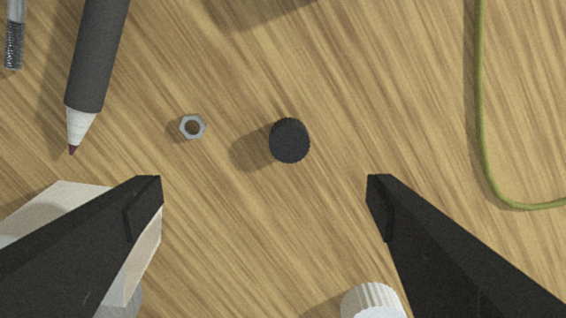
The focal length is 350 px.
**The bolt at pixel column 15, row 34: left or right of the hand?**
Left.

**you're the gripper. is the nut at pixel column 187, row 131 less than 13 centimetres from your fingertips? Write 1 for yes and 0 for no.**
1

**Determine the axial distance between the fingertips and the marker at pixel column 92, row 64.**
~0.047 metres.

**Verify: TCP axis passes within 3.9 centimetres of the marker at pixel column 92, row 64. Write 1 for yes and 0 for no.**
0

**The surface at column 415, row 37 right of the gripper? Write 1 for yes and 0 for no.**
1

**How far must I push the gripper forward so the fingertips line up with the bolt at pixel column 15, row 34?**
~0.054 metres.

